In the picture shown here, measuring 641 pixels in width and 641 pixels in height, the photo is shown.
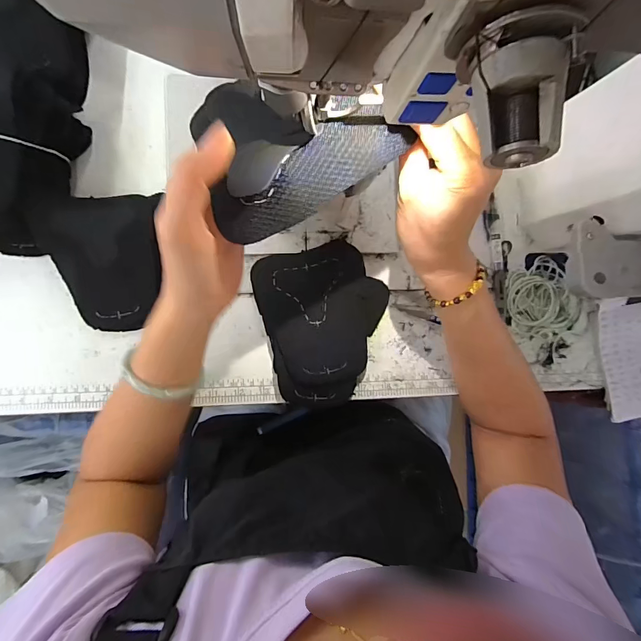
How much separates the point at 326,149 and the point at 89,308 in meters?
0.299

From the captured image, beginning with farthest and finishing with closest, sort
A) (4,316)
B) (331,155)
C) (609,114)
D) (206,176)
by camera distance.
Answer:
1. (4,316)
2. (609,114)
3. (331,155)
4. (206,176)

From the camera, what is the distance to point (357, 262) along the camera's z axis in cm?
38.2

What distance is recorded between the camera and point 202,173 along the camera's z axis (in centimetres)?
19.5

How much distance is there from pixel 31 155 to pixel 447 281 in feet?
1.226

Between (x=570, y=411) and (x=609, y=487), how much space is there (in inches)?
4.80

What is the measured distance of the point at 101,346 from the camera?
381 mm

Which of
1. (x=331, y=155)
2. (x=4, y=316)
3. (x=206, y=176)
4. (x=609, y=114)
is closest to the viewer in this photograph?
(x=206, y=176)

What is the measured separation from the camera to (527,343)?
1.361 ft

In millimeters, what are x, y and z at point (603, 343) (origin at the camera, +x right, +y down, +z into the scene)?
(313, 25, 411)

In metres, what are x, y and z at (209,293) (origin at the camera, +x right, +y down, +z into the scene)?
(-0.071, -0.017, 0.238)

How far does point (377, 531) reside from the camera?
9.95 inches

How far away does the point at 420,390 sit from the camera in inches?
15.85

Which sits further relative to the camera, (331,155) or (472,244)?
(472,244)

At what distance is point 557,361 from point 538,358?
0.022 metres

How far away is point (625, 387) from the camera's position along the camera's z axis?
407 millimetres

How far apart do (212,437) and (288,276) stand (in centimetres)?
30.4

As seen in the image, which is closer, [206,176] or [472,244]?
[206,176]

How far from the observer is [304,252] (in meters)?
0.379

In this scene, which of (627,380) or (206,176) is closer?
(206,176)

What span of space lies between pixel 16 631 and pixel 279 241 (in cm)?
33.4

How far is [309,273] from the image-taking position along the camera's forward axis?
375 mm

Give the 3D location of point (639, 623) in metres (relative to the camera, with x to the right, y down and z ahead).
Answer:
(0.468, 0.444, 0.545)
